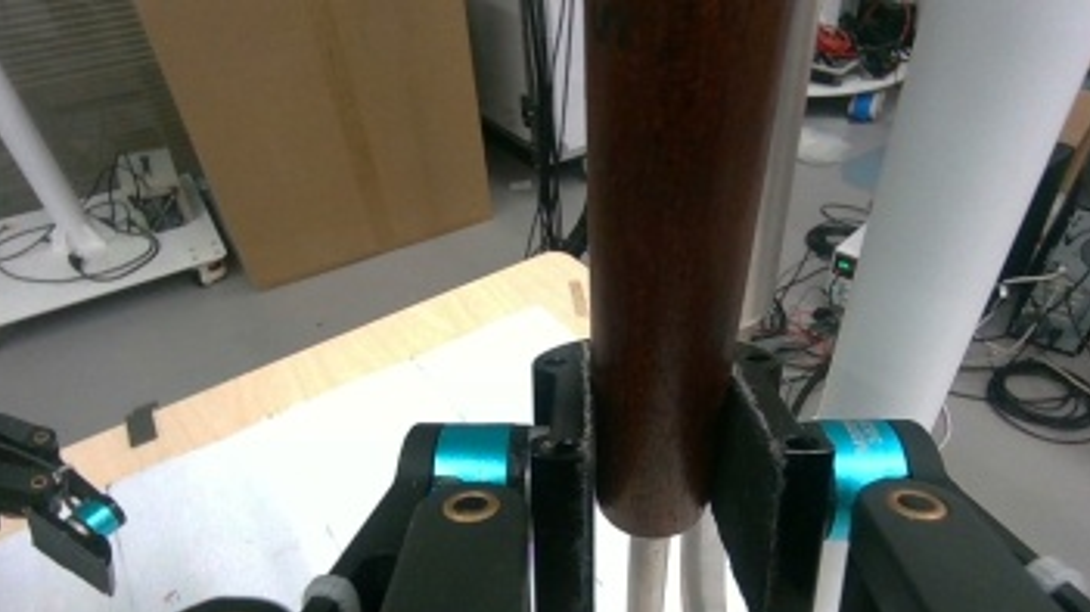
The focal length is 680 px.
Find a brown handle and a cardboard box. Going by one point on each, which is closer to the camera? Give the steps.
Brown handle: pixel (684, 54), depth ≈ 6.3 cm
Cardboard box: pixel (321, 85), depth ≈ 166.1 cm
Comparison: 6.3 < 166.1
Answer: brown handle
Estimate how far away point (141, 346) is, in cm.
168.6
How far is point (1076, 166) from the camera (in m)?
1.51
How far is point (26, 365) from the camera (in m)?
1.65
